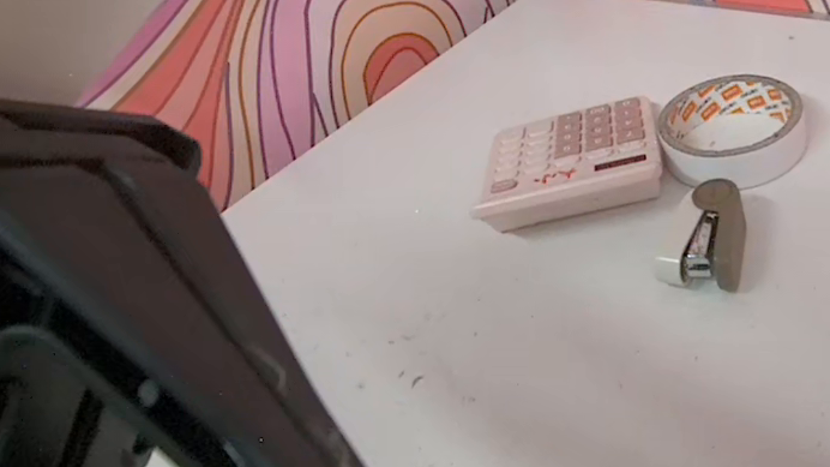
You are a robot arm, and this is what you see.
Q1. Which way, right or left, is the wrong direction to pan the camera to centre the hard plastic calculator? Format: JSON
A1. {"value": "left"}

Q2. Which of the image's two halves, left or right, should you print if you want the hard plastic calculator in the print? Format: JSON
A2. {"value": "right"}

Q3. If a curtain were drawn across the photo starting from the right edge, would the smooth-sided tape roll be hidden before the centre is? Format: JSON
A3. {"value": "yes"}

